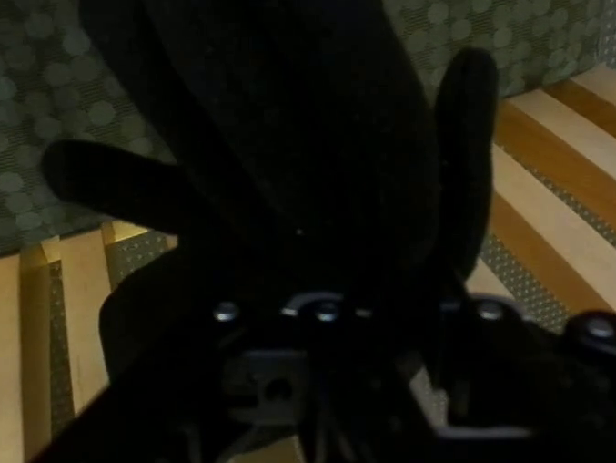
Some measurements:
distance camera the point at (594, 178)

15.9 inches.

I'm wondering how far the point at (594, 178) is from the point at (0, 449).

13.8 inches.

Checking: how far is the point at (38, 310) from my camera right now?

14.7 inches.

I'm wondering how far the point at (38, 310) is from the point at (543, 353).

12.8 inches.

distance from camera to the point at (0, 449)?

11.7 inches.

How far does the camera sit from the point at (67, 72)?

13.9 inches.

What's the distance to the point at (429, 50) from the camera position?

16.5 inches.

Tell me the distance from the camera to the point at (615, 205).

15.5 inches.

